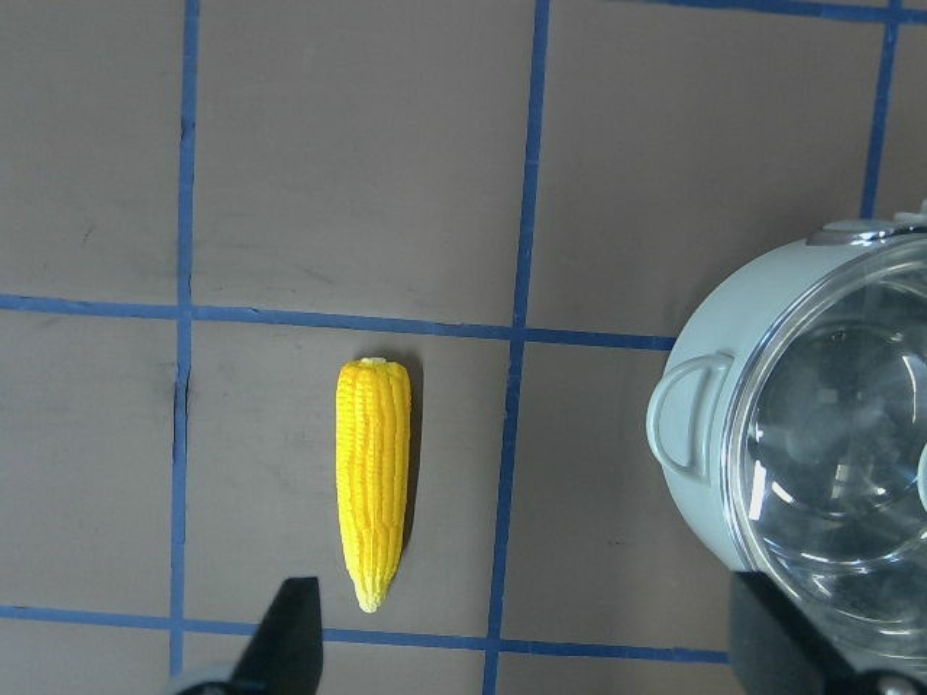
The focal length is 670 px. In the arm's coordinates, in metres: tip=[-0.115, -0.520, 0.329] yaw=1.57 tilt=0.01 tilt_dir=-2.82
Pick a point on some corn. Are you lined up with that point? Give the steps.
Corn: at (374, 391)
Going straight down, the gripper lands at: (486, 384)
Gap right in the image ≈ -0.075 m
Gap up in the image ≈ 0.003 m
Image right, in the arm's axes = (cos(yaw), sin(yaw)) = (cos(1.57), sin(1.57)) = (0.001, 1.000)
Image up, in the arm's axes = (-sin(yaw), cos(yaw)) = (-1.000, 0.001)
Move = gap right × image right + gap up × image up = -0.075 × (0.001, 1.000) + 0.003 × (-1.000, 0.001) = (-0.003, -0.075) m
Goal = tip + move = (-0.115, -0.520) + (-0.003, -0.075) = (-0.118, -0.595) m
Length of the move = √((-0.003)² + (-0.075)²) = 0.075 m
Lined up (within 0.02 m)? 0.075 ≥ 0.02, so no
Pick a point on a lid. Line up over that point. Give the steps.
Lid: at (826, 440)
Going straight down, the gripper lands at: (486, 384)
Gap right in the image ≈ 0.224 m
Gap up in the image ≈ -0.033 m
Image right, in the arm's axes = (cos(yaw), sin(yaw)) = (cos(1.57), sin(1.57)) = (0.001, 1.000)
Image up, in the arm's axes = (-sin(yaw), cos(yaw)) = (-1.000, 0.001)
Move = gap right × image right + gap up × image up = 0.224 × (0.001, 1.000) + (-0.033) × (-1.000, 0.001) = (0.033, 0.224) m
Goal = tip + move = (-0.115, -0.520) + (0.033, 0.224) = (-0.082, -0.296) m
Length of the move = √(0.033² + 0.224²) = 0.226 m
Lined up already (within 0.02 m)? 0.226 ≥ 0.02, so no
